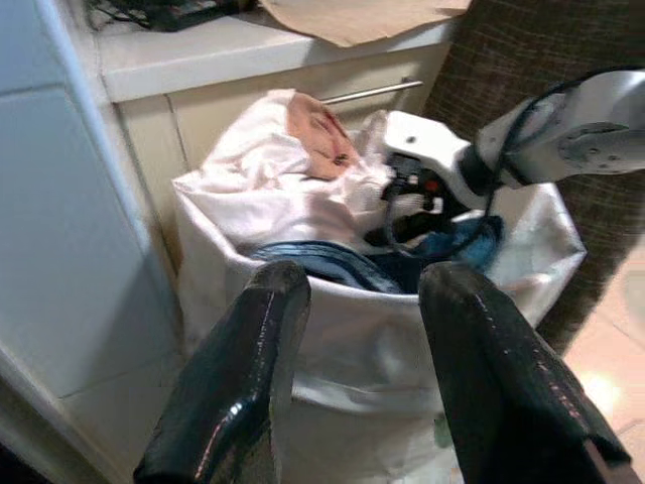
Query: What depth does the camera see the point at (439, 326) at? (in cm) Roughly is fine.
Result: The point at (439, 326) has a depth from the camera of 9 centimetres.
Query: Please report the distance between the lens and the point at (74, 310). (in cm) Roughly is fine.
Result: The point at (74, 310) appears at a camera distance of 34 centimetres.
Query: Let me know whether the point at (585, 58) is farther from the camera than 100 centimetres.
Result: no
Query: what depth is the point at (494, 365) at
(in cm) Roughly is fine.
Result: The point at (494, 365) lies at roughly 6 centimetres from the camera.
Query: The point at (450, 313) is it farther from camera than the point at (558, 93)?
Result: no
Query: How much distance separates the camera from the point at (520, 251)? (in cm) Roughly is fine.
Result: Along the camera's viewing axis, the point at (520, 251) is 35 centimetres out.
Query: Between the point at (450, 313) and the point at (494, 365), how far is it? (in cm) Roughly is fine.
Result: In the real scene, the point at (494, 365) and the point at (450, 313) are separated by 2 centimetres, point to point.
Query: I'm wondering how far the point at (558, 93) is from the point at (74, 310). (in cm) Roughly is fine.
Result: The estimated distance from the point at (558, 93) to the point at (74, 310) is 41 centimetres.
